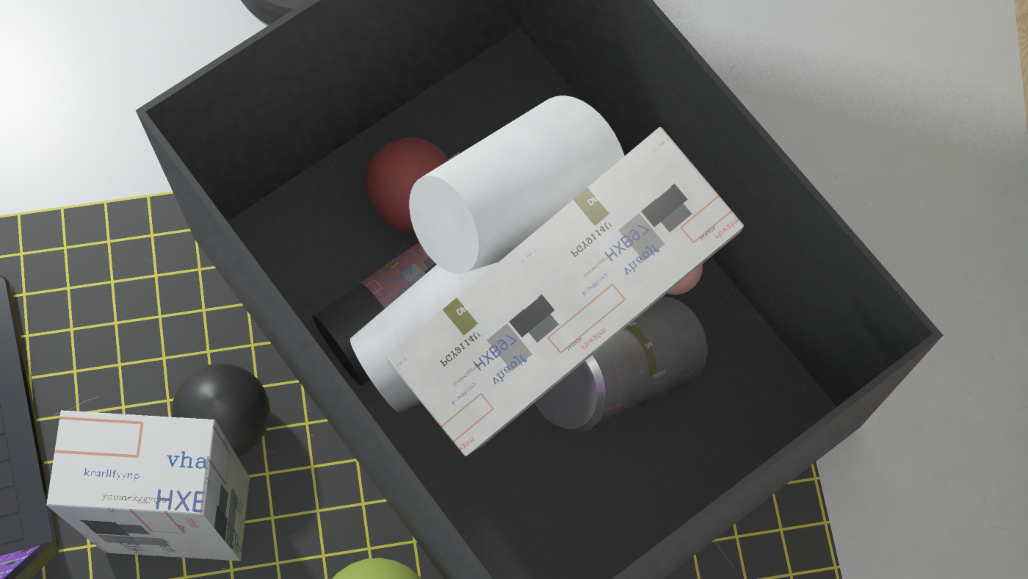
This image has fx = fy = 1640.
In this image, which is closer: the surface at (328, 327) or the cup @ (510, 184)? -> the cup @ (510, 184)
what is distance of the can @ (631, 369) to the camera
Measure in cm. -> 106.9 cm
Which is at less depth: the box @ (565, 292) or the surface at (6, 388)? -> the box @ (565, 292)
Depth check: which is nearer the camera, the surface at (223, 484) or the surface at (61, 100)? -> the surface at (223, 484)
